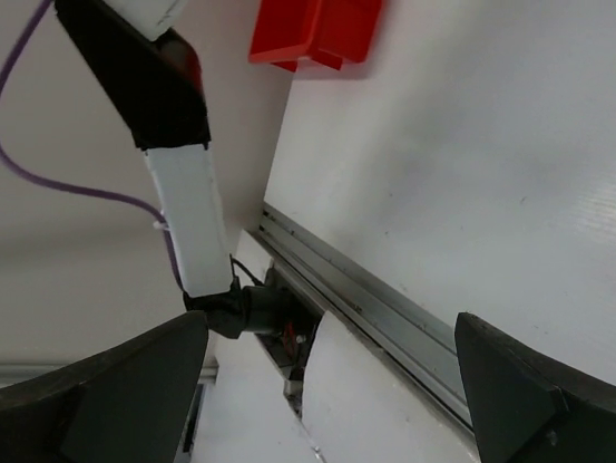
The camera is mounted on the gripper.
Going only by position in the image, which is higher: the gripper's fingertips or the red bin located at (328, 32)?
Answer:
the red bin located at (328, 32)
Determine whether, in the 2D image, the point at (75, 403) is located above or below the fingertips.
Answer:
below
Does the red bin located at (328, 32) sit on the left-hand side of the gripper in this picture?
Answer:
yep
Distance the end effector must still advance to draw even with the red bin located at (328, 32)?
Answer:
0.426 metres
